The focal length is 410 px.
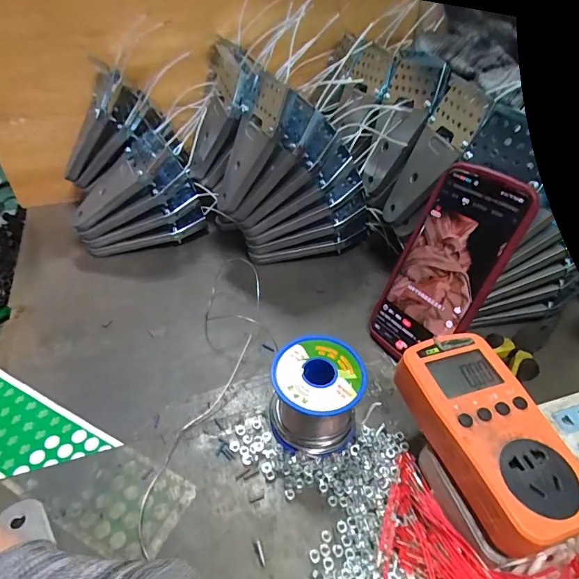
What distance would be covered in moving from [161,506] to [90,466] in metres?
0.063

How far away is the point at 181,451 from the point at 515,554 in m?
0.220

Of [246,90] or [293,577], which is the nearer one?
[293,577]

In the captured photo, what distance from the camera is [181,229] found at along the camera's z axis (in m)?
0.485

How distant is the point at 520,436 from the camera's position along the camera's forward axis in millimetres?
243

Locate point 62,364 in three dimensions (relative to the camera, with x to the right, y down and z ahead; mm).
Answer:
(-203, 67, 365)

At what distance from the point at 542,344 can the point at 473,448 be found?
21.2 centimetres

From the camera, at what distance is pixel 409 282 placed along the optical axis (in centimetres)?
36.9

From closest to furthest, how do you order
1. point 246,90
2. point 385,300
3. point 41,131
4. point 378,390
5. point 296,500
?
point 296,500
point 378,390
point 385,300
point 246,90
point 41,131

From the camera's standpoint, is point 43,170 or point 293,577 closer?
point 293,577

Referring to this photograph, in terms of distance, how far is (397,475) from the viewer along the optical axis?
288 millimetres

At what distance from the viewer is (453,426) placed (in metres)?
0.245

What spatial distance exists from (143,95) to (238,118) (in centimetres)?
13.9

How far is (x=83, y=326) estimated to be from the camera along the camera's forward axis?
0.396m

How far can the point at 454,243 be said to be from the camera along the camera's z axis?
1.110 feet

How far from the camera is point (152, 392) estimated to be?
1.125 ft

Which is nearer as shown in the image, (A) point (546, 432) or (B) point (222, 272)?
(A) point (546, 432)

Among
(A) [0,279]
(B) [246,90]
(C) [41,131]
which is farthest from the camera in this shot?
(A) [0,279]

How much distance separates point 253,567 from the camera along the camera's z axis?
253mm

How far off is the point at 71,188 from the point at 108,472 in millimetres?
412

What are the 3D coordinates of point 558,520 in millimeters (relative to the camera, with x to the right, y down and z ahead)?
(138, 119, 210)

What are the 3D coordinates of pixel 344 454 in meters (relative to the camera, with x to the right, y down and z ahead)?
(0.040, 0.121, 0.300)

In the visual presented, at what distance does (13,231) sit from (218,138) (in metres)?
1.721
